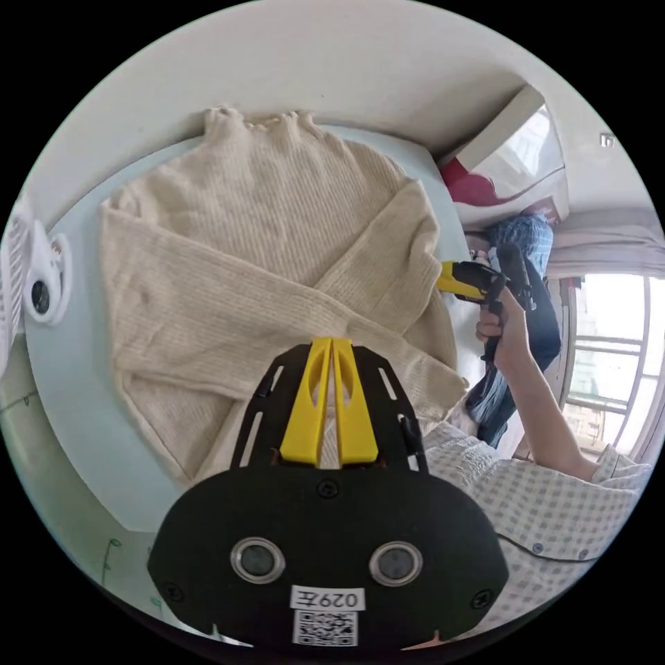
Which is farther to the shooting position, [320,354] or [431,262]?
[431,262]

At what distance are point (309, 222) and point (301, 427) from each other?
0.206 metres

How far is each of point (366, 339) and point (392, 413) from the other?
14.3cm

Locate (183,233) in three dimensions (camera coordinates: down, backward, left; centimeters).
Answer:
(-10.5, -14.2, 15.3)

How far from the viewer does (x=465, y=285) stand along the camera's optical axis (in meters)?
0.223

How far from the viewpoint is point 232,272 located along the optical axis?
0.166m

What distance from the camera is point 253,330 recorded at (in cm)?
17.3

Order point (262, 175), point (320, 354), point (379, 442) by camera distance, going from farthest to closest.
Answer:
point (262, 175) > point (320, 354) > point (379, 442)

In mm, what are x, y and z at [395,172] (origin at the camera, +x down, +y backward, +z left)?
(-253, -224, -91)

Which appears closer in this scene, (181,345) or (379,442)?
(379,442)

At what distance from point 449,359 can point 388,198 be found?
254mm

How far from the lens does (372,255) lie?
22.0 centimetres

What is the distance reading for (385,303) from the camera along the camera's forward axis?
22.7 centimetres

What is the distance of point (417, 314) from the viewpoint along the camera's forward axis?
0.240 m

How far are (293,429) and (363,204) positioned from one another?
0.261 meters

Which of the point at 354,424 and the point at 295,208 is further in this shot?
the point at 295,208

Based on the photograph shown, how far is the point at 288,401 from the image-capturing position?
0.260 feet

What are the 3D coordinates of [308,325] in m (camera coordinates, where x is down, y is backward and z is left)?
(-0.013, -0.187, 0.026)

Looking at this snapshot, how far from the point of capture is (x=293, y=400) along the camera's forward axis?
0.261ft

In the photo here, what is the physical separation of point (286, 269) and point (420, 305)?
172 mm

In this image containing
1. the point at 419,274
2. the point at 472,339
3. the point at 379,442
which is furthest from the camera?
the point at 472,339

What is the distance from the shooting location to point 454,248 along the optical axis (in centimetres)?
30.0

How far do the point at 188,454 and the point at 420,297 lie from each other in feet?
1.124
